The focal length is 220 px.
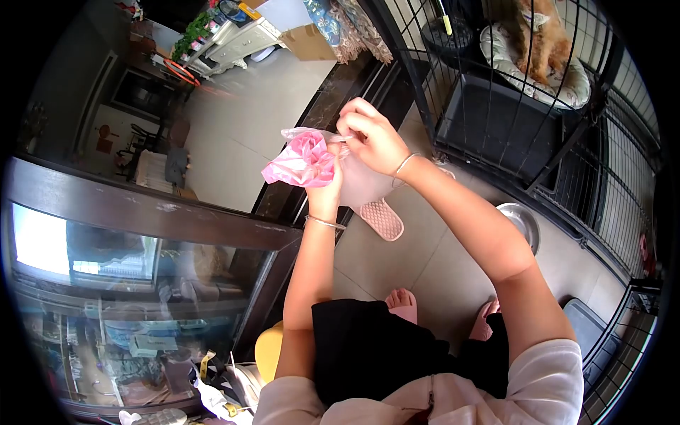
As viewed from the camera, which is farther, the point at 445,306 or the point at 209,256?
the point at 209,256

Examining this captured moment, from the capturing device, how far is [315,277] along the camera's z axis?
0.315 meters

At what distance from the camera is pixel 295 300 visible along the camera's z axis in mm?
320

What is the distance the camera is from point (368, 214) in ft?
2.225

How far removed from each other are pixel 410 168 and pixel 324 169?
0.371ft

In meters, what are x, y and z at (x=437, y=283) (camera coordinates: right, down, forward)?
(0.295, 0.194, 0.585)

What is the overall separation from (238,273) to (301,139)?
888 millimetres

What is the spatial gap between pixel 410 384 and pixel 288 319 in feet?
0.709

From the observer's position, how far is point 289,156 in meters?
0.278

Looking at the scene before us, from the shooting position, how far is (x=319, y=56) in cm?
90.1

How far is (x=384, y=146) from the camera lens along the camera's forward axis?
0.858 feet

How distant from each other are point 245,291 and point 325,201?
0.833 metres

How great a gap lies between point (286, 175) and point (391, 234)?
449mm

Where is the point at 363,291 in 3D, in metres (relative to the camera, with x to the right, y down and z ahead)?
(0.081, 0.239, 0.688)

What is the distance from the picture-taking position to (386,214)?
668 mm

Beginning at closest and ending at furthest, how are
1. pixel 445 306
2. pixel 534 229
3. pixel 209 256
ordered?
1. pixel 534 229
2. pixel 445 306
3. pixel 209 256

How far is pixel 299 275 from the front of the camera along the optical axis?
32.2 centimetres

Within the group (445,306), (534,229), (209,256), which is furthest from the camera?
(209,256)

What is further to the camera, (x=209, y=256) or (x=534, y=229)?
(x=209, y=256)

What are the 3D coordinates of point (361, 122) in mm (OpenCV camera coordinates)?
(28, -118, 249)

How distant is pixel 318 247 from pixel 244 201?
32.88 inches

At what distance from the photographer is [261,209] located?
93.4 cm
